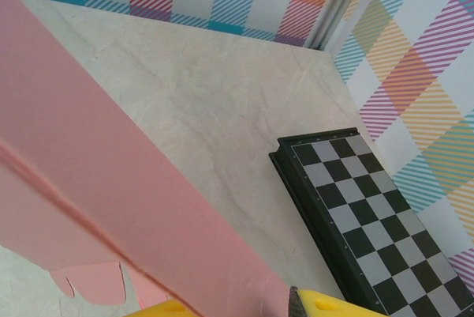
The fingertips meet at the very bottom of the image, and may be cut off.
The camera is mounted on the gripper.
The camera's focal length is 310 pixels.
Which way is the pink sheet at pixel (203, 260) from the hand, and how far along each of the hand's axes?
left: 1 cm; up: 2 cm; back: 0 cm
